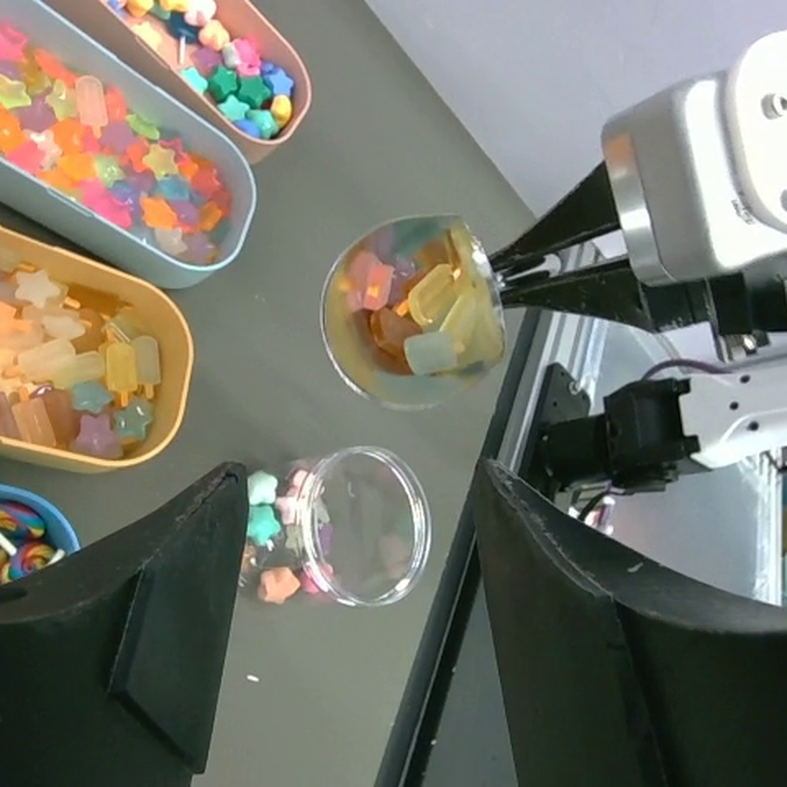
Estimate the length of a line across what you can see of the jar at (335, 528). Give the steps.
Actual size ≈ 7.5 cm
Endpoints: (333, 598), (338, 451)
Apparent size = √((338 − 333)² + (598 − 451)²) = 147 px
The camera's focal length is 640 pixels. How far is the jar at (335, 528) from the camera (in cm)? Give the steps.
Distance from the camera = focal length × actual size / apparent size = 640 × 7.5 / 147 = 32.7 cm
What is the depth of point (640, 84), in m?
0.62
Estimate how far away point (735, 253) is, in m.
0.13
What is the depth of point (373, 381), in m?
0.24
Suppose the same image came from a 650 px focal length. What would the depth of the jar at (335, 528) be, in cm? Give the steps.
Distance from the camera = focal length × actual size / apparent size = 650 × 7.5 / 147 = 33.2 cm
